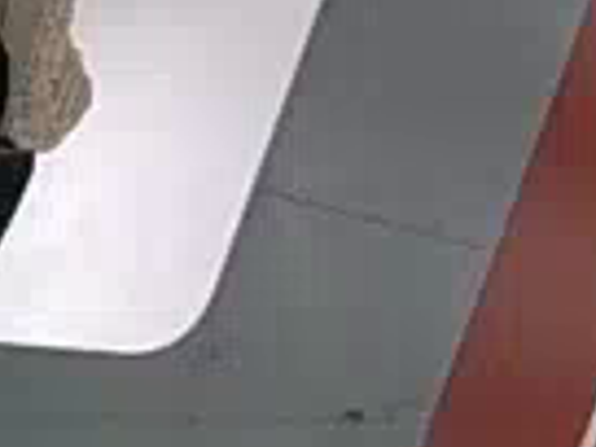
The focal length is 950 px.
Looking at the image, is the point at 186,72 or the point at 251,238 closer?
the point at 186,72

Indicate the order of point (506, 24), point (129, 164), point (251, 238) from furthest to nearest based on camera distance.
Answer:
point (506, 24), point (251, 238), point (129, 164)

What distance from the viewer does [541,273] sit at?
2.420 metres

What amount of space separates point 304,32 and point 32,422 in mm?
1157

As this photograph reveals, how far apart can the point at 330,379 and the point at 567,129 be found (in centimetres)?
85.6

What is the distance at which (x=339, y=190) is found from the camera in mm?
1792

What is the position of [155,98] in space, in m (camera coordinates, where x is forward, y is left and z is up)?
(0.465, 0.069, 0.062)

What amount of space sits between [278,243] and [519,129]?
2.336ft

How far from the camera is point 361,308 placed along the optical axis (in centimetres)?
196.3

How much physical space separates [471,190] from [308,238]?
480 millimetres

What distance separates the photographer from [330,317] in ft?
6.258

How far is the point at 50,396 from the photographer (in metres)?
1.523

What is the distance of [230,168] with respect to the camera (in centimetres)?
51.1

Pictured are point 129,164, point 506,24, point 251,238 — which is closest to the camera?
point 129,164

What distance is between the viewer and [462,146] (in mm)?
2012

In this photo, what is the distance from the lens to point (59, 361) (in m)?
1.508

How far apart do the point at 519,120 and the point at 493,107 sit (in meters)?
0.108

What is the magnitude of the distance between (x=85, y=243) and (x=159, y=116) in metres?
0.071

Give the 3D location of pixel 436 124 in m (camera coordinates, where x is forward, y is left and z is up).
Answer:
(1.925, -0.283, 0.203)

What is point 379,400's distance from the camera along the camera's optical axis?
2112mm

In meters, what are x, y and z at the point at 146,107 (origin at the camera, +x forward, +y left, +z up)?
(0.464, 0.073, 0.057)
